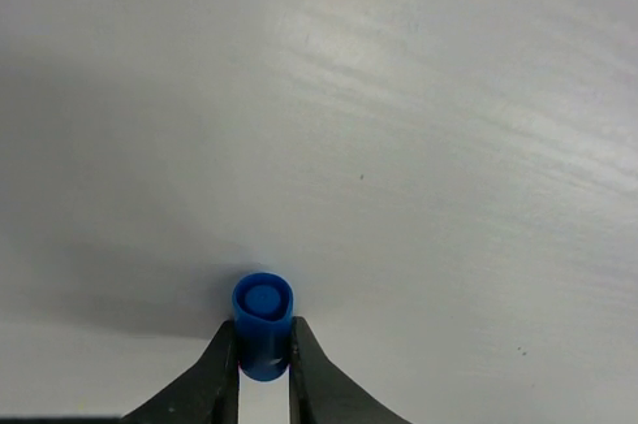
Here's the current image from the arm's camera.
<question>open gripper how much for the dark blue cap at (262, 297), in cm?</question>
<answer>1.4 centimetres.</answer>
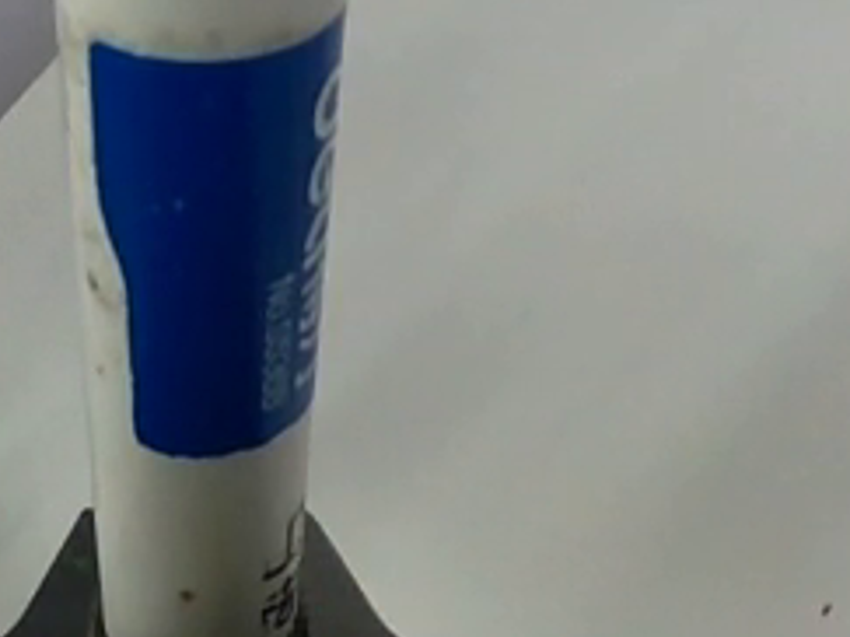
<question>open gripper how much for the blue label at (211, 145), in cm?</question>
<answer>1.2 centimetres.</answer>
